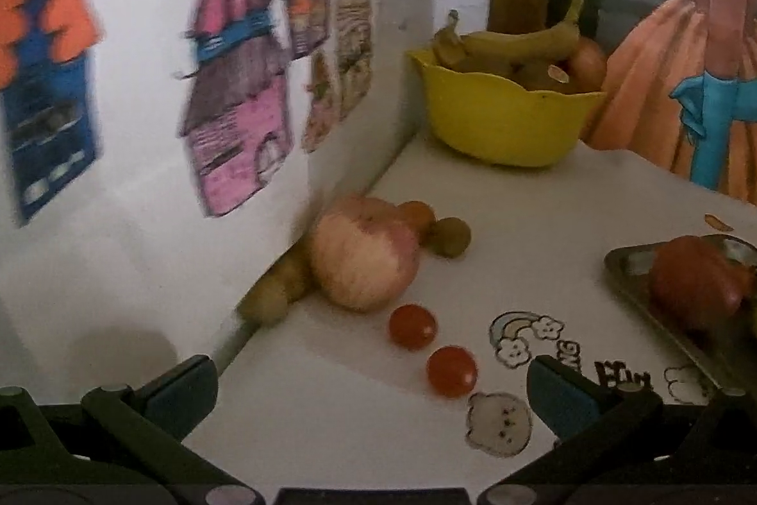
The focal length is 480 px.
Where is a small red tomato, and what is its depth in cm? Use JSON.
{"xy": [411, 324], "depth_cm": 25.1}
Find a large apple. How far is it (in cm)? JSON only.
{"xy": [365, 255], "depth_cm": 25.2}
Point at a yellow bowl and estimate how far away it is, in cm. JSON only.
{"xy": [486, 115], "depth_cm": 43.7}
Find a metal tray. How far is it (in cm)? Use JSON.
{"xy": [731, 359], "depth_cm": 25.2}
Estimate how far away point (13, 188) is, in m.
0.106
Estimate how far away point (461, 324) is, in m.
0.279
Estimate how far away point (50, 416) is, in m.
0.079
